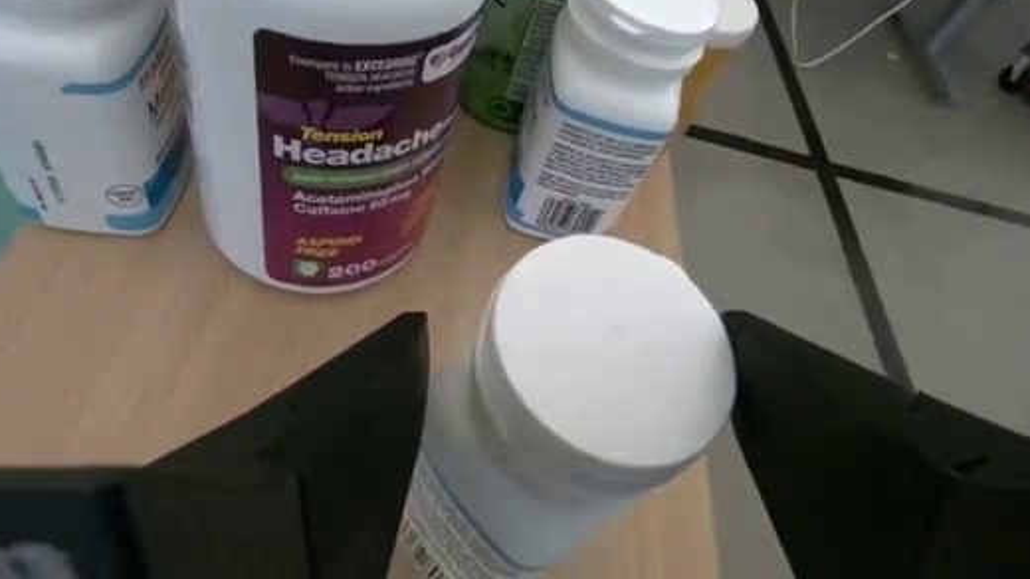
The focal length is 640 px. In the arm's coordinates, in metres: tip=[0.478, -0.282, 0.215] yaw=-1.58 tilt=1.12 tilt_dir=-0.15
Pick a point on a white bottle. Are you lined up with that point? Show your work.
White bottle: at (636, 22)
Where the gripper would land if lowered vertically: (572, 334)
Error right in the picture ~ 0.018 m
Error up in the picture ~ 0.085 m
Picture right, in the arm's axes = (cos(yaw), sin(yaw)) = (cos(-1.58), sin(-1.58)) = (-0.009, -1.000)
Picture up, in the arm's axes = (-sin(yaw), cos(yaw)) = (1.000, -0.009)
Move = error right * picture right + error up * picture up = 0.018 * (-0.009, -1.000) + 0.085 * (1.000, -0.009) = (0.085, -0.019) m
New position = tip + move = (0.478, -0.282) + (0.085, -0.019) = (0.563, -0.301) m
Distance to move = sqrt(0.085**2 + (-0.019)**2) = 0.087 m
Lined up (within 0.02 m)? 0.087 >= 0.02, so no
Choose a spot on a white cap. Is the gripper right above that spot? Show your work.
White cap: at (737, 6)
Where the gripper would land if lowered vertically: (572, 334)
Error right in the picture ~ 0.072 m
Error up in the picture ~ 0.146 m
Picture right, in the arm's axes = (cos(yaw), sin(yaw)) = (cos(-1.58), sin(-1.58)) = (-0.009, -1.000)
Picture up, in the arm's axes = (-sin(yaw), cos(yaw)) = (1.000, -0.009)
Move = error right * picture right + error up * picture up = 0.072 * (-0.009, -1.000) + 0.146 * (1.000, -0.009) = (0.145, -0.073) m
New position = tip + move = (0.478, -0.282) + (0.145, -0.073) = (0.623, -0.355) m
Distance to move = sqrt(0.145**2 + (-0.073)**2) = 0.162 m
Lined up (within 0.02 m)? 0.162 >= 0.02, so no
